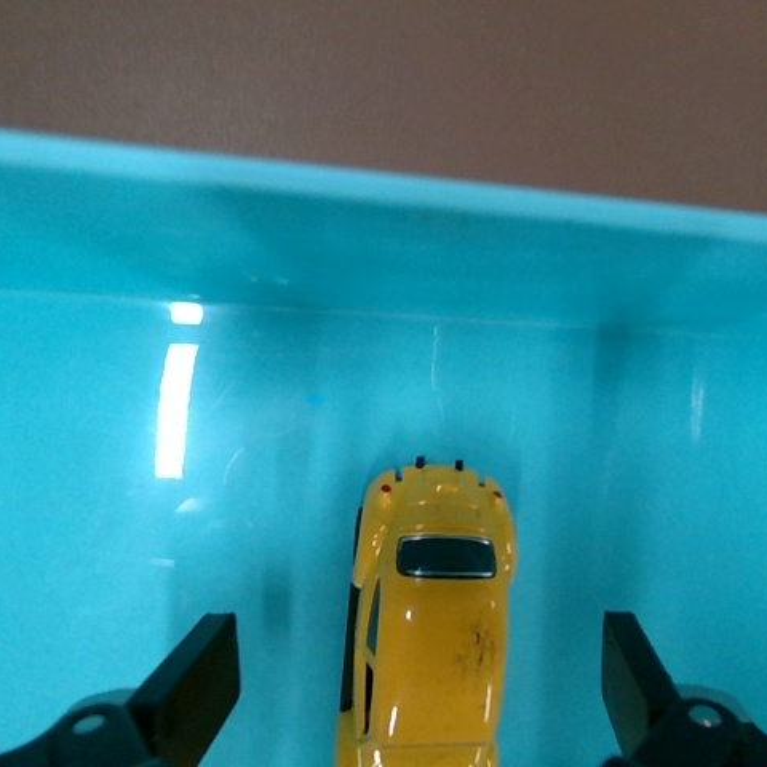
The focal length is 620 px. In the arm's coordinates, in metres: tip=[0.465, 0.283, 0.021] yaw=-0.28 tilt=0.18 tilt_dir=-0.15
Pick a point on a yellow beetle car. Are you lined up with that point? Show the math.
Yellow beetle car: at (435, 534)
Where the gripper would land: (421, 624)
Error right in the picture: about 0.003 m
Error up in the picture: about 0.025 m
Picture right, in the arm's axes = (cos(yaw), sin(yaw)) = (cos(-0.28), sin(-0.28)) = (0.961, -0.276)
Picture up, in the arm's axes = (-sin(yaw), cos(yaw)) = (0.276, 0.961)
Move = error right * picture right + error up * picture up = 0.003 * (0.961, -0.276) + 0.025 * (0.276, 0.961) = (0.010, 0.023) m
Goal = tip + move = (0.465, 0.283) + (0.010, 0.023) = (0.475, 0.306) m
Length of the move = sqrt(0.010^2 + 0.023^2) = 0.025 m
Lined up (within 0.02 m)? 0.025 >= 0.02, so no
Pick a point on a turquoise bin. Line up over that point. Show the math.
Turquoise bin: at (708, 400)
Where the gripper would land: (421, 624)
Error right in the picture: about 0.100 m
Error up in the picture: about 0.055 m
Picture right, in the arm's axes = (cos(yaw), sin(yaw)) = (cos(-0.28), sin(-0.28)) = (0.961, -0.276)
Picture up, in the arm's axes = (-sin(yaw), cos(yaw)) = (0.276, 0.961)
Move = error right * picture right + error up * picture up = 0.100 * (0.961, -0.276) + 0.055 * (0.276, 0.961) = (0.111, 0.025) m
Goal = tip + move = (0.465, 0.283) + (0.111, 0.025) = (0.576, 0.308) m
Length of the move = sqrt(0.111^2 + 0.025^2) = 0.114 m
Lined up before the move (within 0.02 m)? 0.114 >= 0.02, so no
